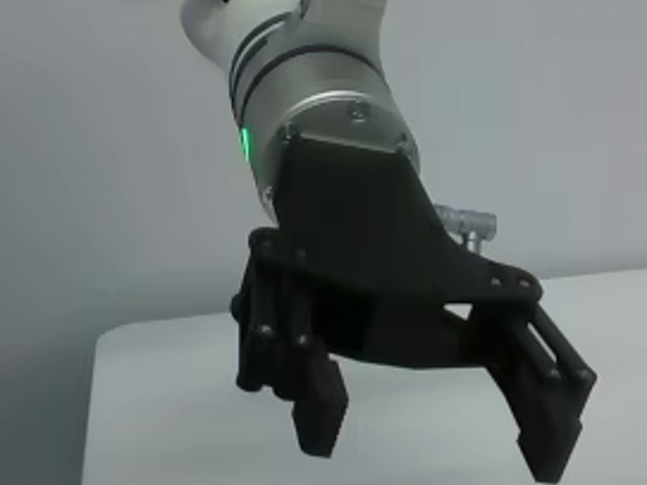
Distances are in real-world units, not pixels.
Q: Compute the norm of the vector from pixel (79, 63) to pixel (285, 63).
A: Around 0.312 meters.
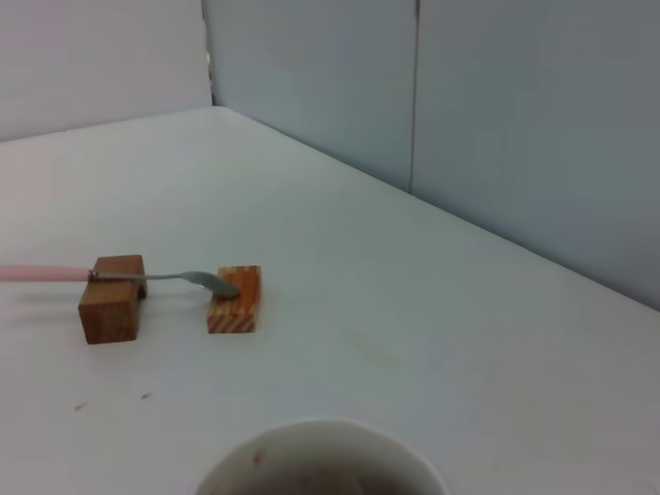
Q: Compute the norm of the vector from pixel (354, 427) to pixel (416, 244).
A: Around 0.211 meters.
